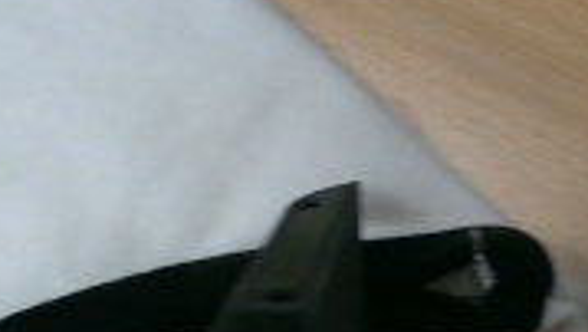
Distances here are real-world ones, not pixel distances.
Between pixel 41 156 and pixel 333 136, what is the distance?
5.1cm

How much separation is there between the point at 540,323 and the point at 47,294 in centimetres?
7.7

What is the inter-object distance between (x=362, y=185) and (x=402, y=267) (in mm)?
30

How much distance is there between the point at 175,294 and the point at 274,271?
28mm

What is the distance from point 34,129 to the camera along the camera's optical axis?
13.7 cm

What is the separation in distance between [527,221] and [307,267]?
0.177 feet

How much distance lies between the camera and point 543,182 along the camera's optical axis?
11.5 cm

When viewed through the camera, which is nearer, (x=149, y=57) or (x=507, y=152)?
(x=507, y=152)

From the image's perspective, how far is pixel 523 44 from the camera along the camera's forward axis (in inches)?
5.01

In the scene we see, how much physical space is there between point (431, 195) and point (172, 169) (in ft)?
0.146

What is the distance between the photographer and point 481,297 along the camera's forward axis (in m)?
0.087

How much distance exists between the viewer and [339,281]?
0.077m

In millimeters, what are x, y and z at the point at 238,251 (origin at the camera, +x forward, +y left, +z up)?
(104, 7, -12)

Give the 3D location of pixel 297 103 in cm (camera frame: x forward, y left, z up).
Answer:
(12.8, -0.1, 1.1)

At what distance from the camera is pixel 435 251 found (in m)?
0.087

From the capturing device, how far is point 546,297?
3.95 inches

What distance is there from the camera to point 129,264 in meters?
0.121

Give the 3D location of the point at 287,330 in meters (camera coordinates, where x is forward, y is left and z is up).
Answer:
(0.065, 0.000, -0.015)

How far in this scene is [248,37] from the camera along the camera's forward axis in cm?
13.6
